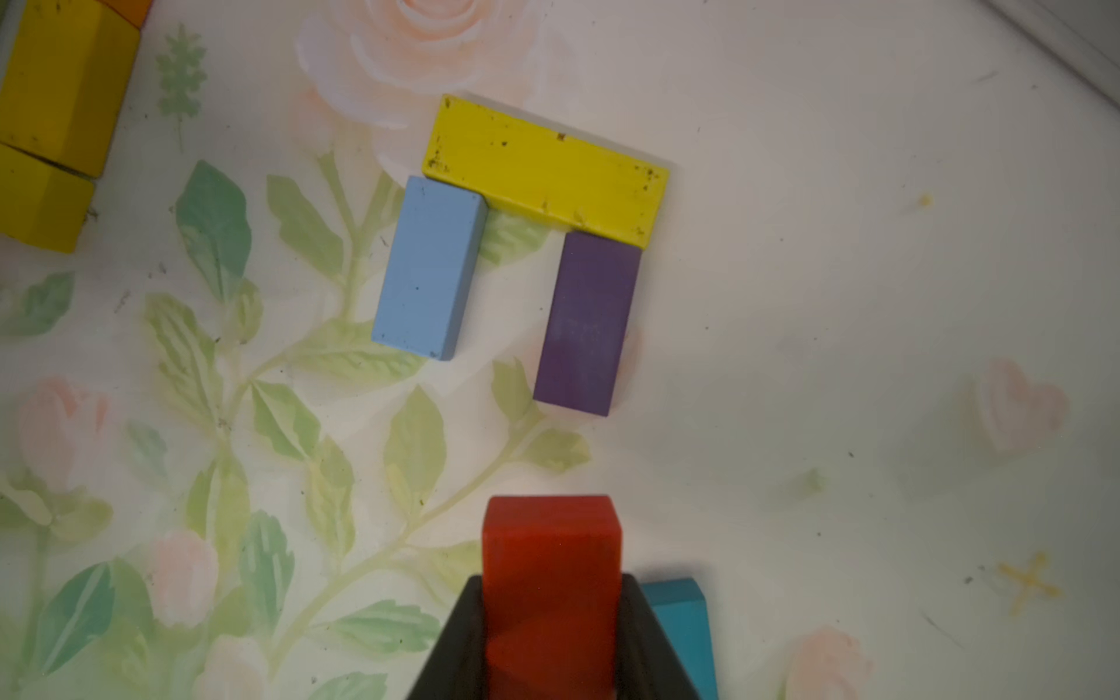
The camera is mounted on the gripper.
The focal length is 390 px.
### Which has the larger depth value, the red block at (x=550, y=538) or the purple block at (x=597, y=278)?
purple block

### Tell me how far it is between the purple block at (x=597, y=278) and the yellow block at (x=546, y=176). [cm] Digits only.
4.2

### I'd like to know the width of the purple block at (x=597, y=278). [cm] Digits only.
3.0

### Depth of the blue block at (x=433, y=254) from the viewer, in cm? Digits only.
15.3

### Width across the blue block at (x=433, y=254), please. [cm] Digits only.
3.2

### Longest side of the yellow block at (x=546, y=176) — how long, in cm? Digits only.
9.2

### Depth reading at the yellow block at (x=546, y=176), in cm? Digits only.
15.1

